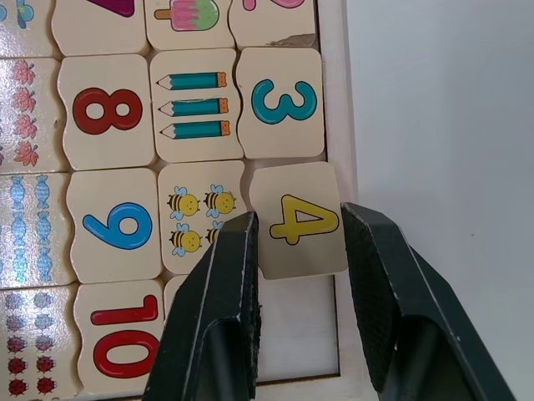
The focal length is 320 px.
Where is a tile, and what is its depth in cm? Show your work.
Location: (195, 95)
Edges: (193, 50), (200, 161)
Apparent span = √((200 − 193)² + (161 − 50)²) = 111 px
Physical span ≈ 3.5 cm
Distance = focal length × physical span ÷ apparent span = 320 × 3.5 ÷ 111 = 10.1 cm
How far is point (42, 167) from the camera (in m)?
0.101
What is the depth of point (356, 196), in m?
0.108
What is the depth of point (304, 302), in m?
0.109
